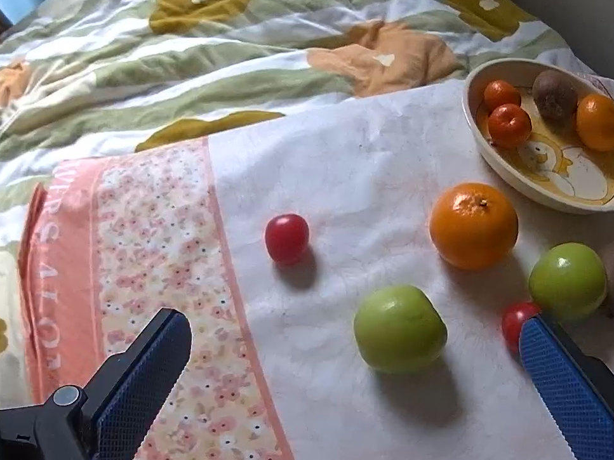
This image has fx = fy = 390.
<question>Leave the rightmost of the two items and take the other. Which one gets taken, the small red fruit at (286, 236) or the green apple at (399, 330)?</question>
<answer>the small red fruit</answer>
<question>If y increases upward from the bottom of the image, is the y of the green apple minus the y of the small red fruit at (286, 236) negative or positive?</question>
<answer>negative</answer>
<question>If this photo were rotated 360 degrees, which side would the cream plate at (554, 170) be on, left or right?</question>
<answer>right</answer>
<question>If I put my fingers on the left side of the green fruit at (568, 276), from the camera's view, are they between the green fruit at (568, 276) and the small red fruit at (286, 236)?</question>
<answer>yes</answer>
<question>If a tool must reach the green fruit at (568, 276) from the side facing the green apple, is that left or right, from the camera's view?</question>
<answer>left</answer>
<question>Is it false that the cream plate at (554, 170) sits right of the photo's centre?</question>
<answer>no</answer>
